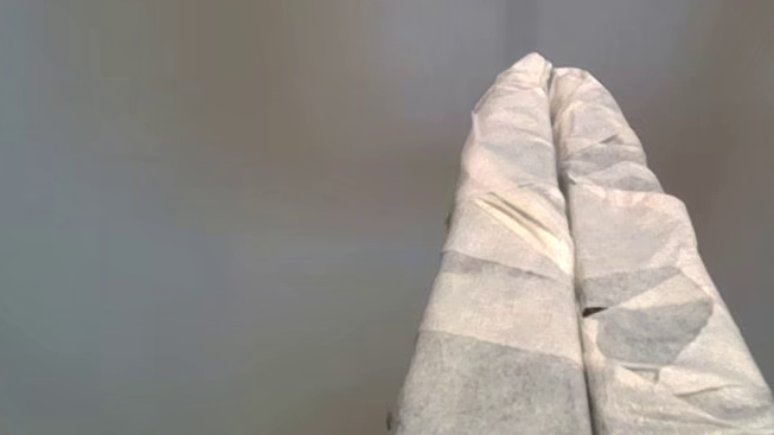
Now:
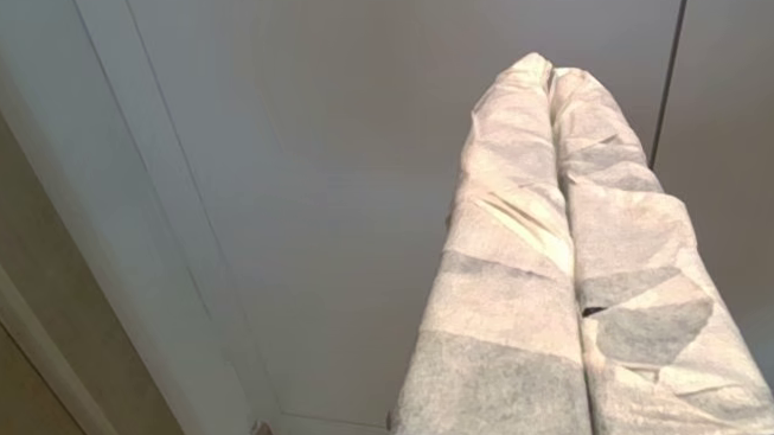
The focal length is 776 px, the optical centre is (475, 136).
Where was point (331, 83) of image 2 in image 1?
[139, 170]
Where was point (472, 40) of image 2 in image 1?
[291, 107]
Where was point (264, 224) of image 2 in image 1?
[94, 327]
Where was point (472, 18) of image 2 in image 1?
[287, 84]
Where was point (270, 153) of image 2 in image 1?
[84, 252]
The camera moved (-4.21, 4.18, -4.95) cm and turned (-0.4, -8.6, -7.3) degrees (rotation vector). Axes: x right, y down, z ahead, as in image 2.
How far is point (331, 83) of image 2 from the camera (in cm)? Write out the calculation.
Same point in image 1: (139, 170)
Lens distortion: small
With the camera's turn undone = (139, 170) rotated by (0.4, 8.6, 7.3) degrees = (268, 129)
Parallax in x = 268 − 331 = -63 px
Pixels from centre = 268 − 475 = -207 px
Depth = (focal length × move right − pixels from centre × move ahead) / parallax = (776 × (-4.21) − (-207) × (-4.95)) / (-63) = (-3266.96 − 1024.65) / (-63) = -4291.61 / (-63) = 68.1 cm
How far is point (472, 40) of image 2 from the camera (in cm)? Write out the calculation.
Same point in image 1: (291, 107)
Lens distortion: small
With the camera's turn undone = (291, 107) rotated by (0.4, 8.6, 7.3) degrees = (416, 87)
Parallax in x = 416 − 472 = -56 px
Pixels from centre = 416 − 475 = -59 px
Depth = (focal length × move right − pixels from centre × move ahead) / parallax = (776 × (-4.21) − (-59) × (-4.95)) / (-56) = (-3266.96 − 292.05) / (-56) = -3559.01 / (-56) = 63.6 cm
